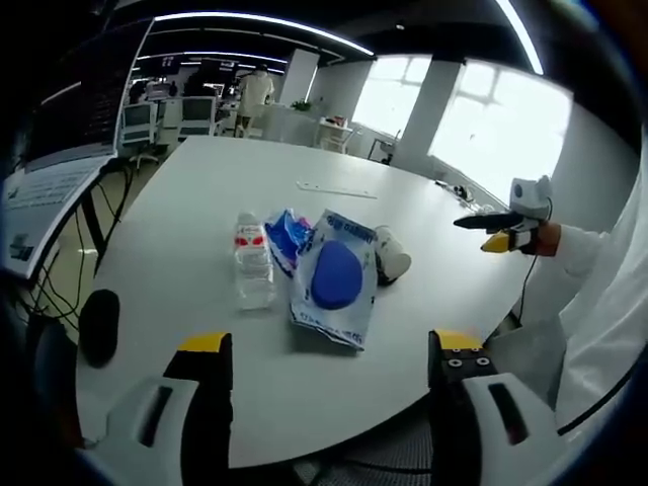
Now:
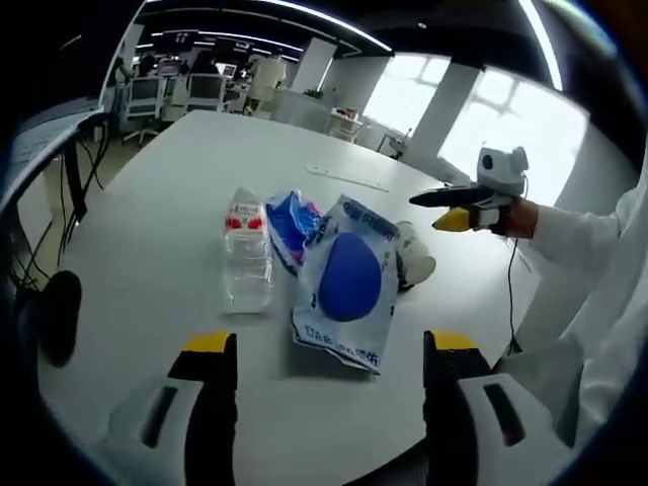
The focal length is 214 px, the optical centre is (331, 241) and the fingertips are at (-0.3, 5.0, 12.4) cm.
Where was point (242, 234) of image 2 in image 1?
[249, 249]
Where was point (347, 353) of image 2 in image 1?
[335, 333]
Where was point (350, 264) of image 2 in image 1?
[336, 265]
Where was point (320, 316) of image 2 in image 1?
[312, 306]
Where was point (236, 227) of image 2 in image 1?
[243, 244]
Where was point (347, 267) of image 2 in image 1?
[333, 268]
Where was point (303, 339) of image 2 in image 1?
[299, 321]
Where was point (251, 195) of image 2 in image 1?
[252, 218]
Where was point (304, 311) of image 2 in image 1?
[299, 302]
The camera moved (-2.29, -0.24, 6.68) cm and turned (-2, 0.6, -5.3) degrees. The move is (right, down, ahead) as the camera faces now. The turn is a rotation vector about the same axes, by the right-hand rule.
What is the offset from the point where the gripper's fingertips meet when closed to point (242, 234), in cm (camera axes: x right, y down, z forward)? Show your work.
Match in image 1: (249, 249)
Lens distortion: small
With the camera's turn undone = (249, 249) rotated by (2, -0.6, 5.3) degrees = (246, 234)
Parallax in x = 246 - 242 = 4 px, too small to triangulate
Estimated depth ≈ 19.8 cm
Right of the camera ≈ -8.7 cm
Down from the camera ≈ -0.7 cm
From the fingertips = (right, down, depth) - fingertips = (-8.7, -0.7, 19.8) - (-0.3, 5.0, 12.4) = (-8.4, -5.7, 7.4) cm
Between the fingers? no
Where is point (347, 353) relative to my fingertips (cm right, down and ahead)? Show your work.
Match in image 1: (335, 333)
Lens distortion: too large to triangulate
Estimated depth ≈ 17.6 cm
Right of the camera ≈ 1.5 cm
Down from the camera ≈ 10.3 cm
From the fingertips = (right, down, depth) - fingertips = (1.5, 10.3, 17.6) - (-0.3, 5.0, 12.4) = (1.8, 5.3, 5.2) cm
Between the fingers? no
